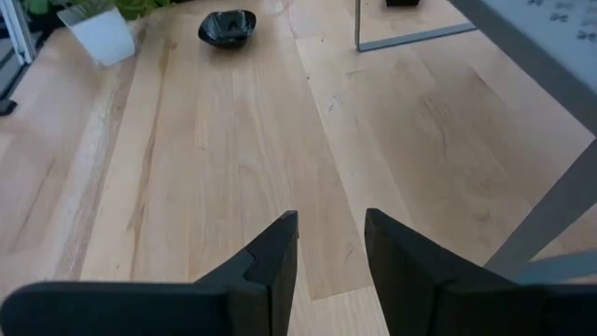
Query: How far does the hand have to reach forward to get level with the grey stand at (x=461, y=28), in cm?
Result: 34.7 centimeters
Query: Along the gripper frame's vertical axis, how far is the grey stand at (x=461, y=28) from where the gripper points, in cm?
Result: 9.3 centimeters up
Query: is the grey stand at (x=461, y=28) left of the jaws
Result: no
